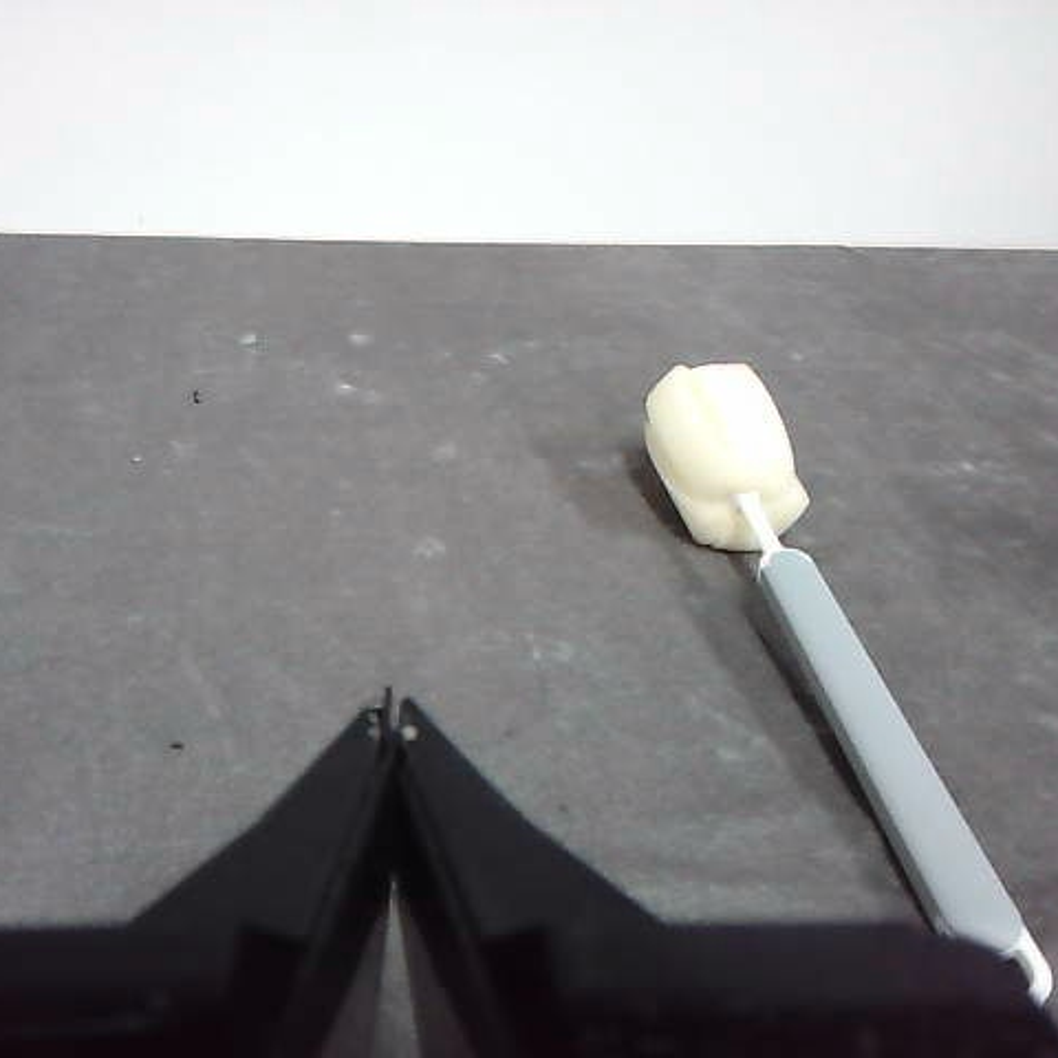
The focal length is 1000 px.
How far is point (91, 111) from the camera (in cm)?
66.9
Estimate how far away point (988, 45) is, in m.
0.739
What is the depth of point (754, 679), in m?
0.336
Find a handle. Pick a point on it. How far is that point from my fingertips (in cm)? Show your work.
Where the fingertips would meet: pixel (391, 732), depth ≈ 13.3 cm
Handle: pixel (955, 880), depth ≈ 25.3 cm
Forward = object depth - fingertip depth = 25.3 - 13.3 = 12.0 cm
Right of the fingertips ≈ 14.2 cm
Down from the fingertips ≈ 6.1 cm
Straight-line distance = √(forward² + right² + down²) = √(12.0² + 14.2² + 6.1²) = 19.6 cm
